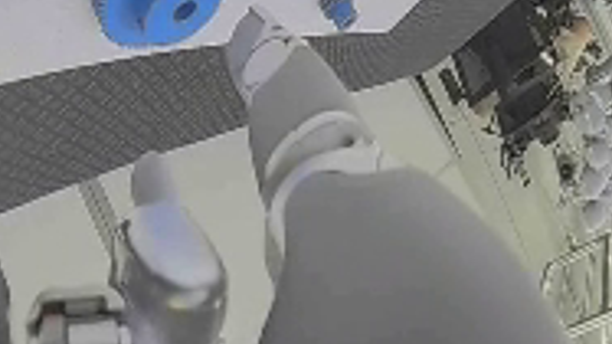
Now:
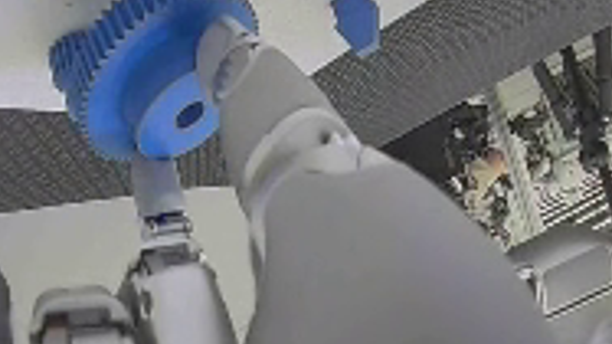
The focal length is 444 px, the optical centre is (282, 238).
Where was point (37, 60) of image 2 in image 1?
[312, 2]
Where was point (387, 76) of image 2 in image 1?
out of view
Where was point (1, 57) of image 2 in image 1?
[298, 2]
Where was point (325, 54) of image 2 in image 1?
out of view
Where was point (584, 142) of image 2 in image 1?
out of view
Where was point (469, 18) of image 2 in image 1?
out of view
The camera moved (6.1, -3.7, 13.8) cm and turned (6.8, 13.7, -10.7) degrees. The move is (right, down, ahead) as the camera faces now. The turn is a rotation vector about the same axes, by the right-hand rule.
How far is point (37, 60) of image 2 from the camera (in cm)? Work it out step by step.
Match in image 1: (312, 2)
Lens distortion: too large to triangulate
Estimated depth ~ 14.0 cm
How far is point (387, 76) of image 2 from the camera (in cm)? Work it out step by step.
Match in image 1: out of view, so can't triangulate
Estimated depth ~ 34.3 cm
